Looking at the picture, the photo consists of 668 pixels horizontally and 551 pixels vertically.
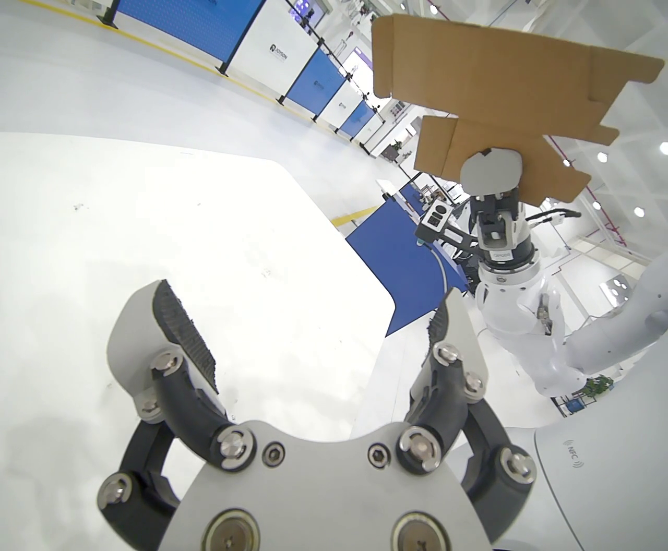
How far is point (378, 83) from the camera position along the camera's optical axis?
252mm

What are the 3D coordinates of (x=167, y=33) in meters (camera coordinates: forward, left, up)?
(2.424, 1.694, 2.658)

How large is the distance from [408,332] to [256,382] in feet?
8.180

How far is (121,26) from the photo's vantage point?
1.976 metres

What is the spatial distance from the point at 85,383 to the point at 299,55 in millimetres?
4902

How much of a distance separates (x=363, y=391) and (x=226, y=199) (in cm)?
45.6

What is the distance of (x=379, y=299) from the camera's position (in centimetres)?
71.9

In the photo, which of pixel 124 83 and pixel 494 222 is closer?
pixel 494 222

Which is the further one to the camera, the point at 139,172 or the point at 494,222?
the point at 139,172

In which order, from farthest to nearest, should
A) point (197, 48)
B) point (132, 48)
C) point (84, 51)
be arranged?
1. point (197, 48)
2. point (132, 48)
3. point (84, 51)

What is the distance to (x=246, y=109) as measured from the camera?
295.0cm

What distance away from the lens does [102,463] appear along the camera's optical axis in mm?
182

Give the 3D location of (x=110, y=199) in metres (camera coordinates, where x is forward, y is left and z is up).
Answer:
(0.319, 0.288, 0.111)

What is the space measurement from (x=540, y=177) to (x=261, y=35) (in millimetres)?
4257

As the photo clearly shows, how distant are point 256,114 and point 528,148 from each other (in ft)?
12.106

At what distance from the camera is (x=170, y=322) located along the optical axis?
0.088 meters

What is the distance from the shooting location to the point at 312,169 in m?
3.381

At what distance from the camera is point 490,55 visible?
0.606ft

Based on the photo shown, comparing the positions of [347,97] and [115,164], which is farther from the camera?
[347,97]

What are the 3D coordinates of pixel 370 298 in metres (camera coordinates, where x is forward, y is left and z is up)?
(0.685, -0.123, -0.044)

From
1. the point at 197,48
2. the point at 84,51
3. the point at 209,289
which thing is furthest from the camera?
the point at 197,48

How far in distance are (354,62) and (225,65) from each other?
3570 mm

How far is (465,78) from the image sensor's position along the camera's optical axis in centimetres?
20.9
